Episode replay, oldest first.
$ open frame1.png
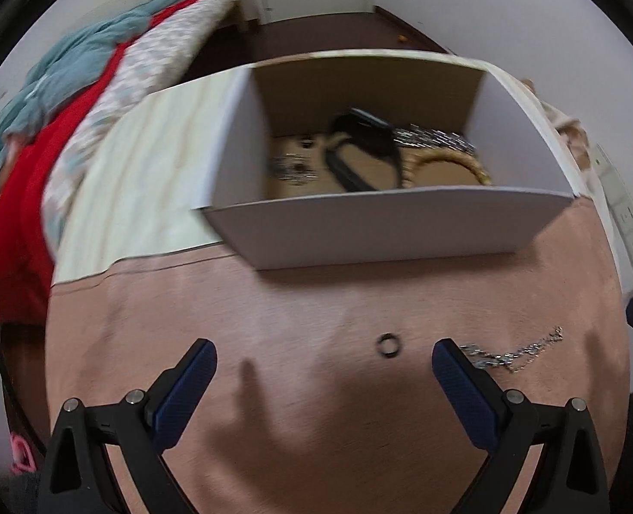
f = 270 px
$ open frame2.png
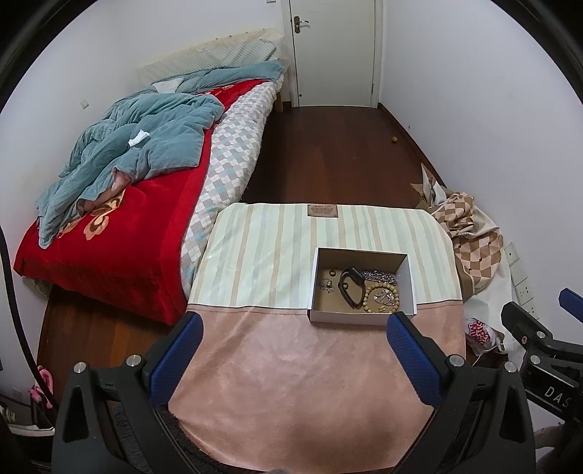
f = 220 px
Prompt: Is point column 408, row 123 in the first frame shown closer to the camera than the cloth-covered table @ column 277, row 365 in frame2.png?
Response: Yes.

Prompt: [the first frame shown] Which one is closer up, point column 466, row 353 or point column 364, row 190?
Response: Point column 466, row 353.

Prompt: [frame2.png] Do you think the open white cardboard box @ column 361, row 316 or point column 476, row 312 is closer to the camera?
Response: The open white cardboard box @ column 361, row 316.

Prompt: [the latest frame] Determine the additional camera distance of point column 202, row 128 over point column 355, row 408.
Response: 414 mm.

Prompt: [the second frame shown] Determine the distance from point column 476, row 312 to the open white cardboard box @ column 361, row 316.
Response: 670 mm.

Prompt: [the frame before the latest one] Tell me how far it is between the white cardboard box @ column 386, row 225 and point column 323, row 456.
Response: 125 mm.

